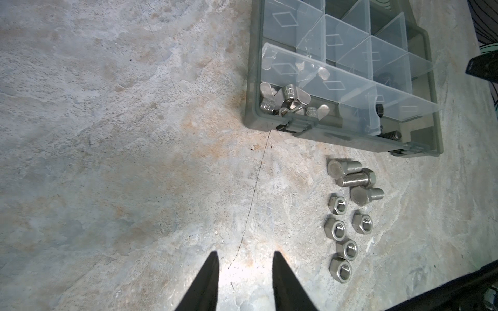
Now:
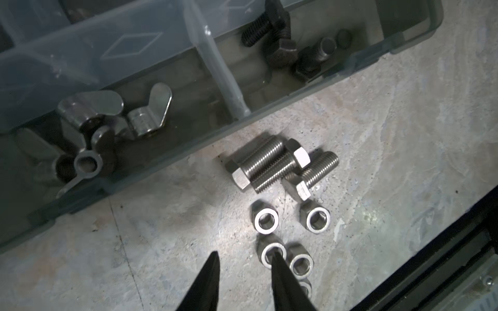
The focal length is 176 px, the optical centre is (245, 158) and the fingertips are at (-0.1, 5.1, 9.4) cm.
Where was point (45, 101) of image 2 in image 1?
[284, 80]
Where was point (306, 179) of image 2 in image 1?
[369, 193]
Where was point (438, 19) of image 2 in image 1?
[440, 150]
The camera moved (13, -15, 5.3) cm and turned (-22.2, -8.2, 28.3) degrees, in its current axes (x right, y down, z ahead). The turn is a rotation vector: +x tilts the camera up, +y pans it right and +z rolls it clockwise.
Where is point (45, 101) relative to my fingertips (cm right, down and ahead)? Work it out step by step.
In image 1: (284, 80)
Lens distortion: small
Corrected for the turn = (284, 80) rotated by (22.2, 8.2, -28.3) degrees = (249, -49)
Parallax in x = 249 - 45 = 204 px
Pixels from centre = 249 - 245 = 4 px
Depth = (focal length * move right - pixels from centre * move ahead) / parallax = (176 * 13 - 4 * 5.3) / 204 = (2288 - 21.2) / 204 = 2266.8 / 204 = 11.1 cm
Right of the camera: about -12.7 cm
Down from the camera: about -3.4 cm
From the fingertips = (right, down, depth) - fingertips = (-12.7, -3.4, 11.1) - (-0.1, 5.1, 9.4) = (-12.6, -8.5, 1.7) cm
Between the fingers? no
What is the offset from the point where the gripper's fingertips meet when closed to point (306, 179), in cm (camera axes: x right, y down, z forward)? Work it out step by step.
In image 1: (369, 193)
Lens distortion: small
Corrected for the turn = (369, 193) rotated by (22.2, 8.2, -28.3) degrees = (406, 43)
Parallax in y = 43 - 179 = -136 px
Pixels from centre = 43 - 158 = -115 px
Depth = (focal length * move down - pixels from centre * move ahead) / parallax = (176 * (-15) - (-115) * 5.3) / (-136) = (-2640 - (-609.5)) / (-136) = -2030.5 / (-136) = 14.9 cm
Right of the camera: about 5.1 cm
Down from the camera: about 1.6 cm
From the fingertips = (right, down, depth) - fingertips = (5.1, 1.6, 14.9) - (-0.1, 5.1, 9.4) = (5.2, -3.5, 5.5) cm
Between the fingers? no
